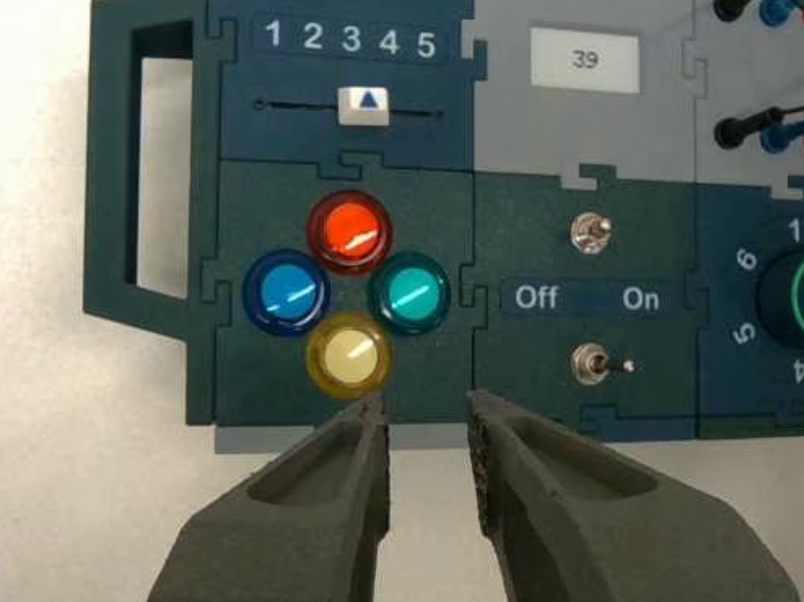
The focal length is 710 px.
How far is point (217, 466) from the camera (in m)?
0.344
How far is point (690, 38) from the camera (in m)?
0.305
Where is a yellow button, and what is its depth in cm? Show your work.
Location: (345, 360)
Endpoints: (306, 355), (391, 355)
Apparent size = 391 − 306 = 85 px
True size ≈ 3.2 cm
Depth = focal length × true size / apparent size = 710 × 3.2 / 85 = 26.7 cm
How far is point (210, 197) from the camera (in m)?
0.265
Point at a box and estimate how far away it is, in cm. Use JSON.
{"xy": [581, 4], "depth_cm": 29.6}
